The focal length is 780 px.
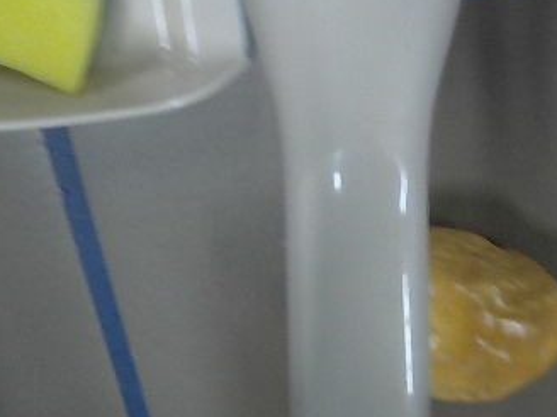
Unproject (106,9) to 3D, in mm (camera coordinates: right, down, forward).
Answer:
(-58, -68, 268)

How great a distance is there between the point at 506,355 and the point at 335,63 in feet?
0.685

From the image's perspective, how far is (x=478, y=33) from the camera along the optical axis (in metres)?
0.274

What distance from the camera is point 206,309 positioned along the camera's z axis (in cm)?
33.2

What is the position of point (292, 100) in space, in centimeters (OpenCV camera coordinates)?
(0.2, -1.8, 12.8)

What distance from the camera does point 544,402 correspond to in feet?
1.153

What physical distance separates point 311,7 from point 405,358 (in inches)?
2.31

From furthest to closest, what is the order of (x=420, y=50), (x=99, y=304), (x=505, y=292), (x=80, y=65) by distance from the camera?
(x=99, y=304) > (x=505, y=292) > (x=80, y=65) > (x=420, y=50)

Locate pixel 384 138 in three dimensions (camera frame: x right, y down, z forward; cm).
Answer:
(1.7, -1.1, 12.5)

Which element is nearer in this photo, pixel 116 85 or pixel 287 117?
pixel 287 117

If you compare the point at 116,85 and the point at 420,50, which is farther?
the point at 116,85

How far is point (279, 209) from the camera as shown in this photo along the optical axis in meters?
0.309

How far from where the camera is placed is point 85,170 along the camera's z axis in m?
0.303

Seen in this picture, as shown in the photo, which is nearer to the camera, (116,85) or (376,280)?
(376,280)

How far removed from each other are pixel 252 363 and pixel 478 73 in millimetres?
157

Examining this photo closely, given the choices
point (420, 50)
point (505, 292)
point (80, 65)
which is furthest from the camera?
point (505, 292)

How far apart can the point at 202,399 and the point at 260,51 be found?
0.250 meters

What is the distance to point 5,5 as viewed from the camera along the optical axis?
0.812ft

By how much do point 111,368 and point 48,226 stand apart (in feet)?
0.241

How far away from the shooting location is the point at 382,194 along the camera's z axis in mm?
125

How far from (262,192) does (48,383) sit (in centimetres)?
13.6

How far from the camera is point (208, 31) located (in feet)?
0.878

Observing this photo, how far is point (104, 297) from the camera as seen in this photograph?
33.0cm
